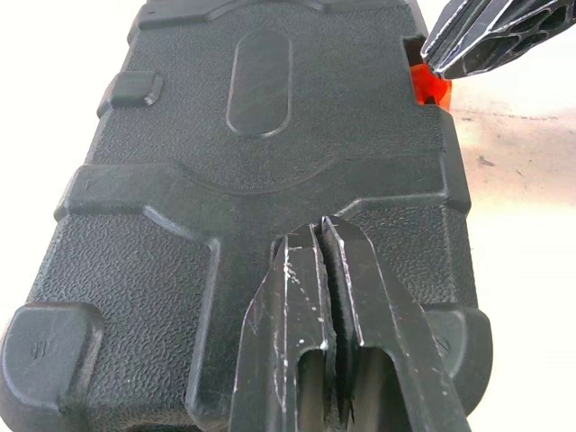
Q1. Point (179, 142) — depth?
A1. About 123mm.

Q2. distance from point (100, 361) to point (534, 24)?
A2. About 158mm.

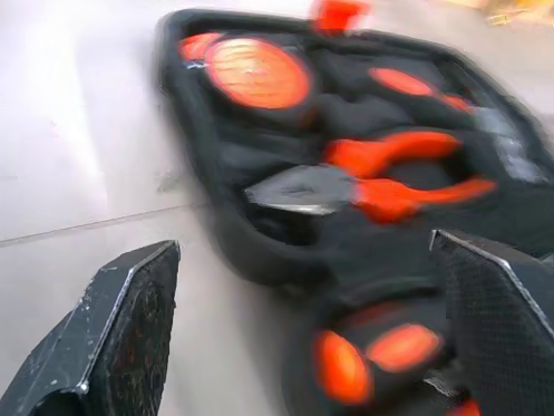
Q3. Point (474, 75) — depth?
A3. About 314mm.

Q4. distance from point (311, 402) to point (532, 352)?
A4. About 87mm.

